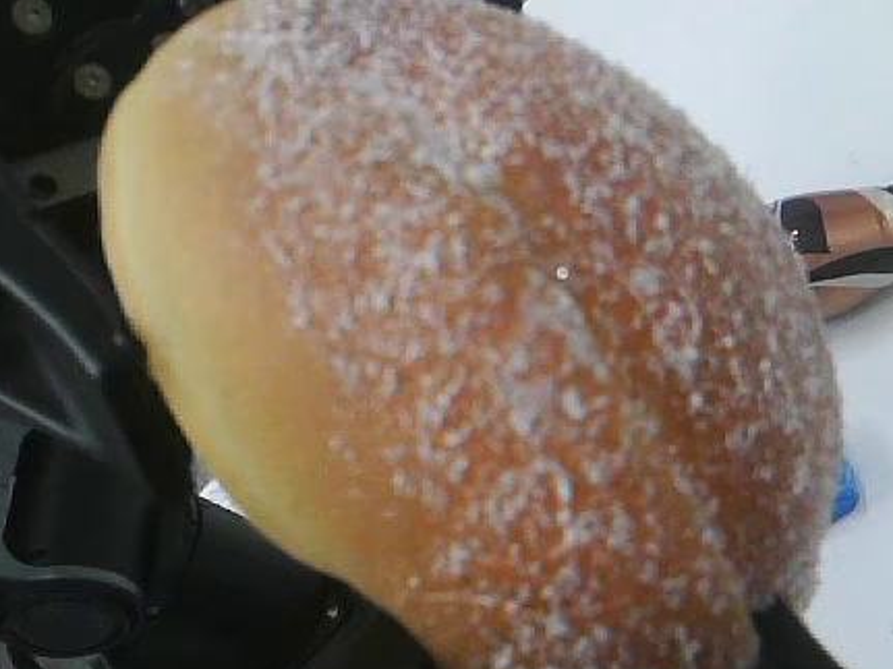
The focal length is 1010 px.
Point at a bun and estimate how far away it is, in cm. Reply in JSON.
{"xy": [479, 409], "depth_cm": 8.2}
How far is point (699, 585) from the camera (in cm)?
8.6
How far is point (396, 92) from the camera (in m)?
0.090
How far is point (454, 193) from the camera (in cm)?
8.5
